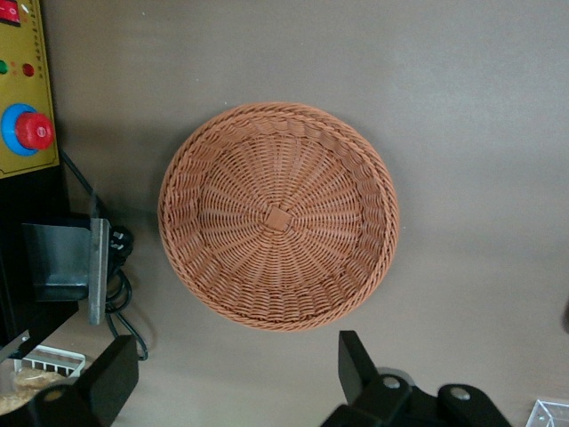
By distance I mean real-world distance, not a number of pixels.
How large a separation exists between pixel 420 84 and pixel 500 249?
245mm

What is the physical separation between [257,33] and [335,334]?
16.79 inches

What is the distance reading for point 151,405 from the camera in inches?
23.62

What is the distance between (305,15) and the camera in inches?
15.53

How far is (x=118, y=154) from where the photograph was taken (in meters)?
0.463

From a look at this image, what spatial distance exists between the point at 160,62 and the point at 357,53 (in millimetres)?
240

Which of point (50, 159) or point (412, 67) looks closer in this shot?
point (412, 67)

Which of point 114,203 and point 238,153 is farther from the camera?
point 114,203

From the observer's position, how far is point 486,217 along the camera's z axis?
17.68 inches

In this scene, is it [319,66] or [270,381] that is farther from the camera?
[270,381]

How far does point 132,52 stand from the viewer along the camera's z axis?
0.422 meters

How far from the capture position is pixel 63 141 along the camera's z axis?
0.463 meters

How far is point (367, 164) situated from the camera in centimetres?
38.9

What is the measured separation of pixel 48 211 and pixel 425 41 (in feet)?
1.689

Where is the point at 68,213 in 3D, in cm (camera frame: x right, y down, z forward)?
(-31.2, -0.6, 48.8)

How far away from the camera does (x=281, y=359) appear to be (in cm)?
54.6

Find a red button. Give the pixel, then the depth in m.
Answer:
(28, 132), 0.380 m

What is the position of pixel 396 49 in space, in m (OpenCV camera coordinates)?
(0.127, -0.195, 0.397)
